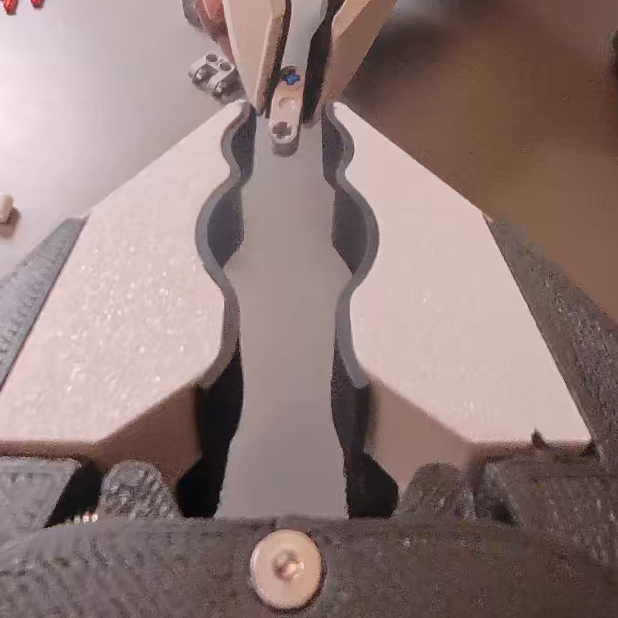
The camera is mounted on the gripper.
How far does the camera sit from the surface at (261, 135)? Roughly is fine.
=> 0.23 meters
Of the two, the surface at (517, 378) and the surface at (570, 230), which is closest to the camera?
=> the surface at (517, 378)
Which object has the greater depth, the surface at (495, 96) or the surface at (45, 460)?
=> the surface at (495, 96)
